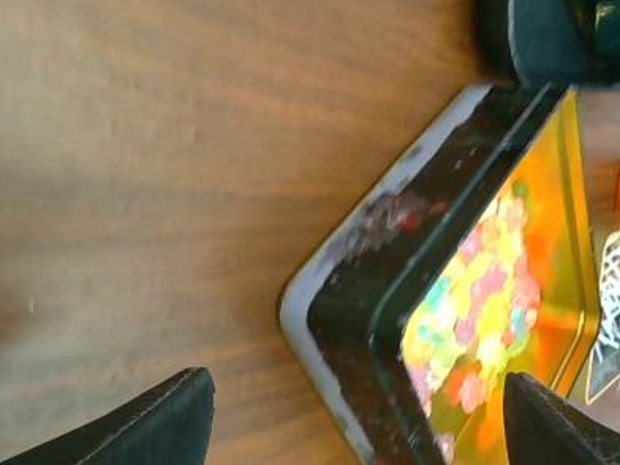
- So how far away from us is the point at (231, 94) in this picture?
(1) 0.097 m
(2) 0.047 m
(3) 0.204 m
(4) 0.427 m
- 3
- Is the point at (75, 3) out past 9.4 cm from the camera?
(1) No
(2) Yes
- 2
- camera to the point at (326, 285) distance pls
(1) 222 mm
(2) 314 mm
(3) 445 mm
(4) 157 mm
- 1
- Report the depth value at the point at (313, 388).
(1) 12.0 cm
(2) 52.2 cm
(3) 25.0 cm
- 3
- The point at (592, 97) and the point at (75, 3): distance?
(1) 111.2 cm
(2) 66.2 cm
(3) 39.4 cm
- 3
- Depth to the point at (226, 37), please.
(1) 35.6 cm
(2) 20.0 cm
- 2
